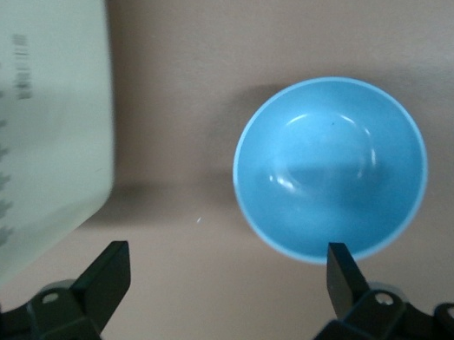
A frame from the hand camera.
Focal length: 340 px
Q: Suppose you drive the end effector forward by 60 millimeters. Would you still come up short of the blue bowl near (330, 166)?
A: yes
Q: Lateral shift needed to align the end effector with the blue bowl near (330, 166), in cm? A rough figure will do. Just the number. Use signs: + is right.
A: +8
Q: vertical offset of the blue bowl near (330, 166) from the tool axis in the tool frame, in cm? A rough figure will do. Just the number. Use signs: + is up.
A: +3
